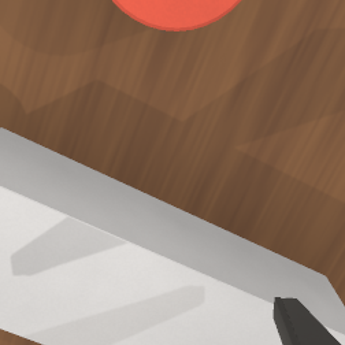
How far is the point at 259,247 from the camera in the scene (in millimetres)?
206

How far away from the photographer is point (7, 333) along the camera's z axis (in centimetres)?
21.6

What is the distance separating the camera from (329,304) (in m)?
0.19

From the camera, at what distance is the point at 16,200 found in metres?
0.15

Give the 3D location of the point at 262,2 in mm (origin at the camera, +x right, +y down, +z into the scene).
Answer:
(30, -57, 170)

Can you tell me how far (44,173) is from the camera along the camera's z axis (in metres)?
0.17

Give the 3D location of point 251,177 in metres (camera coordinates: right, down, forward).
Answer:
(0.030, 0.002, 0.196)

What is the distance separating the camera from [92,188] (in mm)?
174

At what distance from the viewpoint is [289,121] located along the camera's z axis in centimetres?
18.8

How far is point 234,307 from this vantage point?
0.549ft

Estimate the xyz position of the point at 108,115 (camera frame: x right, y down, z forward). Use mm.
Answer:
(-23, -21, 181)

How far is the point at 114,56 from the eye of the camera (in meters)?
0.17
